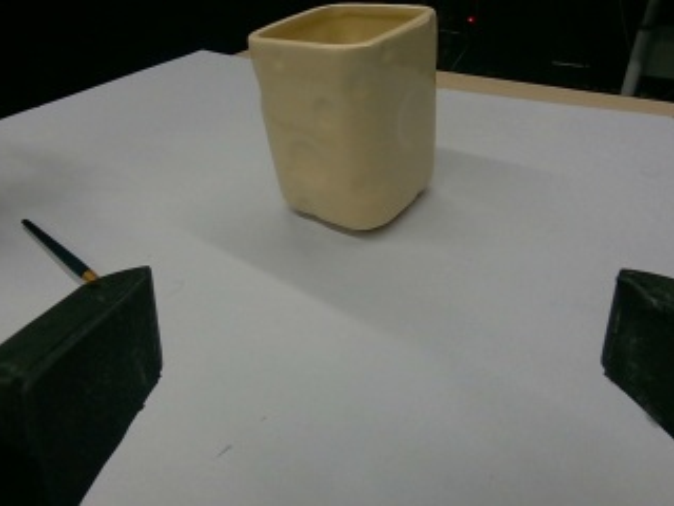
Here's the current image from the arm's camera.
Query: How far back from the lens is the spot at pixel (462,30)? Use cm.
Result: About 185.4 cm.
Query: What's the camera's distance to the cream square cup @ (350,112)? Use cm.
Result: About 22.5 cm.
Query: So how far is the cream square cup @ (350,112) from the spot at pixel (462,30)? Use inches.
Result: About 74.8 in.
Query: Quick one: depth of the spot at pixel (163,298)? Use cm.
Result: About 25.5 cm.
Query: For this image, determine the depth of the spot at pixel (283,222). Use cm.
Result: About 30.1 cm.
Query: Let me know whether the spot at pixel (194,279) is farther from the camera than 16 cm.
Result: Yes.
